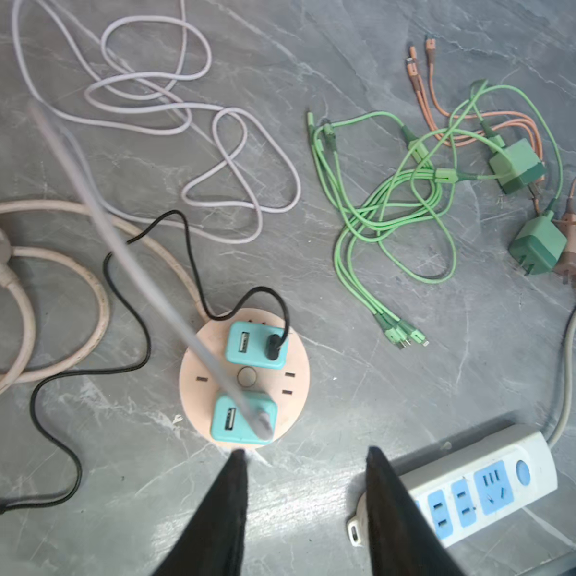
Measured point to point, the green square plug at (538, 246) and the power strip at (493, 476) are 0.219 m apart.
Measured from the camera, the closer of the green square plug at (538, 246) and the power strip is the power strip.
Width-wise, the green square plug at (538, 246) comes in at 0.052 m.
